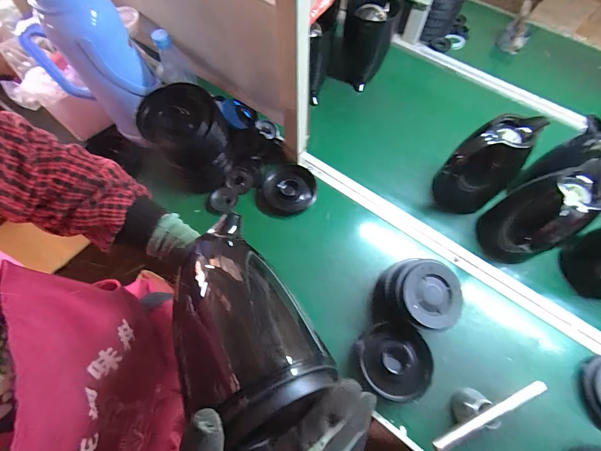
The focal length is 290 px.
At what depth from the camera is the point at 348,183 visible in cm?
67.6

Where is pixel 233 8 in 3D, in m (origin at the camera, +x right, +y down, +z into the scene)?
(-0.115, -0.373, 0.503)

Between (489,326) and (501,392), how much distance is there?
110 mm

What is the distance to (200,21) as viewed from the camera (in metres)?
0.599

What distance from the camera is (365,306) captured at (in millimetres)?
570

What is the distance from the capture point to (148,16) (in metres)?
0.705

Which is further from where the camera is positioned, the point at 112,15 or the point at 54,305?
the point at 112,15

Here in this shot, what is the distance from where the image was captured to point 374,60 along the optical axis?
795 millimetres

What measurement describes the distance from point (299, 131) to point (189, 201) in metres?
0.293

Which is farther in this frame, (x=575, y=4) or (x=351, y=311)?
(x=575, y=4)

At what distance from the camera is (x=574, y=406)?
0.487 meters

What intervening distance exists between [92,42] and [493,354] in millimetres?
915

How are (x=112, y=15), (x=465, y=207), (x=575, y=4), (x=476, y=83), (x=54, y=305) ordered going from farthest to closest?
1. (x=575, y=4)
2. (x=476, y=83)
3. (x=465, y=207)
4. (x=112, y=15)
5. (x=54, y=305)

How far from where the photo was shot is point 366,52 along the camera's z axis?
0.782 metres

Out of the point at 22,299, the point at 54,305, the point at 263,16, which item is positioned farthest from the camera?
the point at 263,16

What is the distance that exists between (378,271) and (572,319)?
0.364 metres

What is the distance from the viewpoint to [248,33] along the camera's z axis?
21.00 inches

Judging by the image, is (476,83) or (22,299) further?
(476,83)

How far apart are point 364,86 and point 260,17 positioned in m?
0.425

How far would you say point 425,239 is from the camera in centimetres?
62.3

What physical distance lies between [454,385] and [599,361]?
0.265 metres

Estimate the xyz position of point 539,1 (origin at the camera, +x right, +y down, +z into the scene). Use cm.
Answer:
(92.1, -86.1, 112.8)

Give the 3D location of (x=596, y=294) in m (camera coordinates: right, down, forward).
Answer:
(0.573, 0.134, 0.566)
